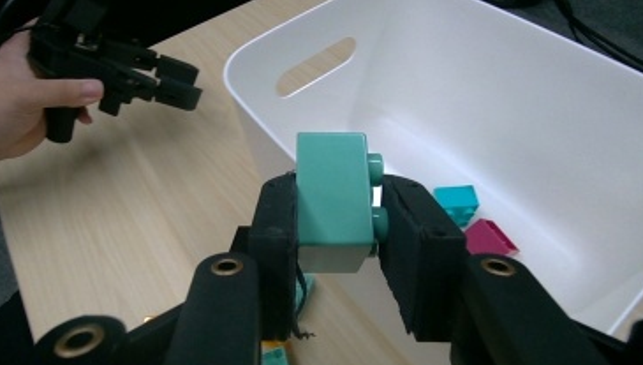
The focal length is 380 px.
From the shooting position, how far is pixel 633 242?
257mm

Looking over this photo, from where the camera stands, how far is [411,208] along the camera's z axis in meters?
0.09

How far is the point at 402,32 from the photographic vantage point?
324 millimetres

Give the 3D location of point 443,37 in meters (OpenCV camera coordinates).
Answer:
(0.095, -0.114, 0.304)

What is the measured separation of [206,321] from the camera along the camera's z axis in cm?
5.6

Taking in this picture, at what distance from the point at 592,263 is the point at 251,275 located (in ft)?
1.02

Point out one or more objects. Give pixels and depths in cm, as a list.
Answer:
- teal block (335,201): 10.1 cm
- blue block (457,201): 30.5 cm
- pink block (488,237): 29.1 cm

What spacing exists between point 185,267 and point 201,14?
1.586 feet

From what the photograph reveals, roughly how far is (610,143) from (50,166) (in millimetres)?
493

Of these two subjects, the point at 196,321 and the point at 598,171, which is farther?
the point at 598,171

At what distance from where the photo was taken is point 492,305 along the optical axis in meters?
0.06

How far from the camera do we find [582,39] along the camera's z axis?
1446 mm

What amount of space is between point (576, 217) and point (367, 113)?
19.9cm

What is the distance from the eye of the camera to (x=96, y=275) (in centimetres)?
31.8

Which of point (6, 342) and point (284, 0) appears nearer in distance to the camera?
point (6, 342)

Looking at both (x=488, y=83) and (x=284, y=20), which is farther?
(x=284, y=20)

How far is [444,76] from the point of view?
32.5cm

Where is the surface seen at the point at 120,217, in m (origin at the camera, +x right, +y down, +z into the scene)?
(-0.190, 0.033, 0.352)
